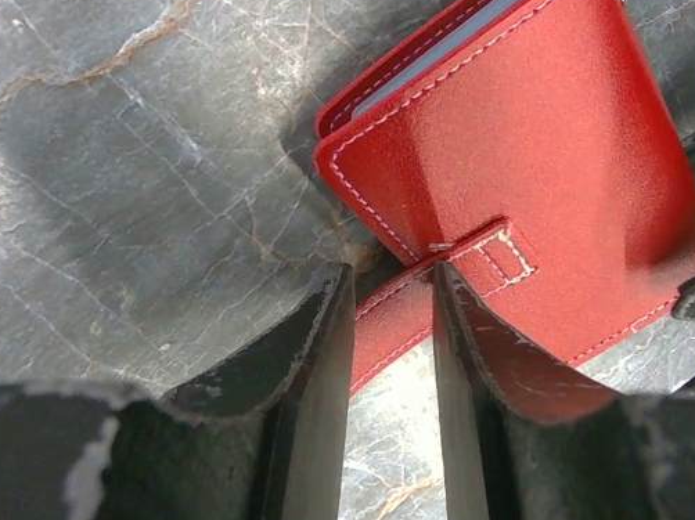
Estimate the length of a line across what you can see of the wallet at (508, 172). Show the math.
Physical span ≈ 7.8 cm
Endpoints: (369, 228), (667, 110)
Span in pixels = sqrt((667 - 369)^2 + (228 - 110)^2) = 321 px
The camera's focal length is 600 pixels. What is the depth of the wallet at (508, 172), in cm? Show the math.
Distance = focal length * physical span / span in pixels = 600 * 7.8 / 321 = 14.6 cm
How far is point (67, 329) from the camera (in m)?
0.124
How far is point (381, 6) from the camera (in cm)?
13.5
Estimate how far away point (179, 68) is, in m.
0.118
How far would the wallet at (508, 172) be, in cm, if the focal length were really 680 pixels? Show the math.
Distance = focal length * physical span / span in pixels = 680 * 7.8 / 321 = 16.5 cm
